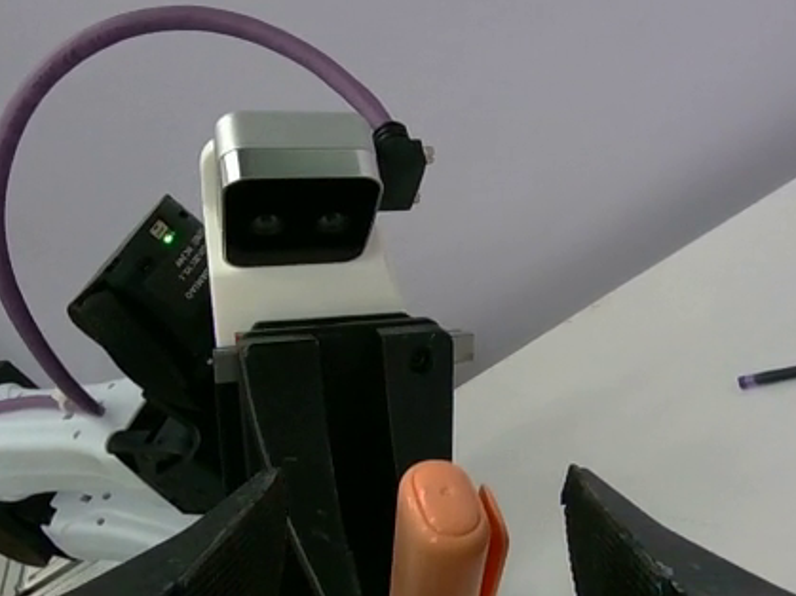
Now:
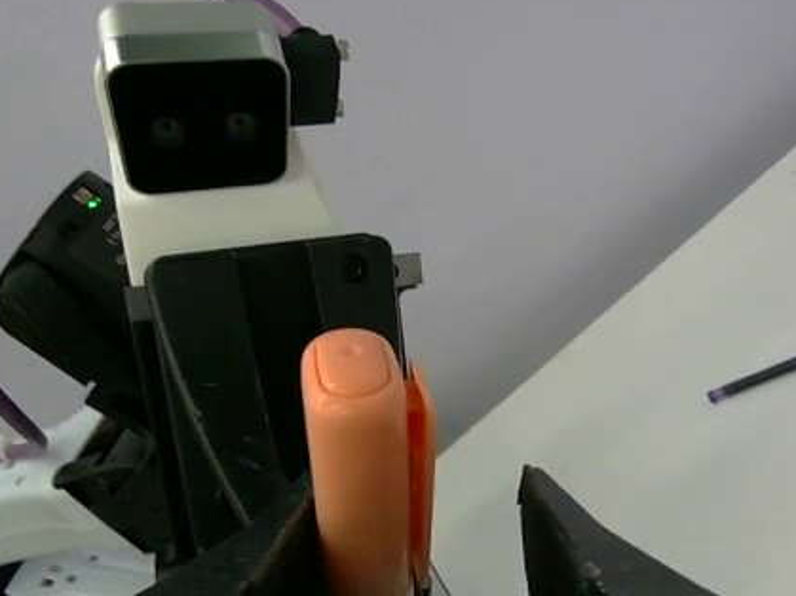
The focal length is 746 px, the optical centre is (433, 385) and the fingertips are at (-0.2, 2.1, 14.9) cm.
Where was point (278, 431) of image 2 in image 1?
[343, 504]
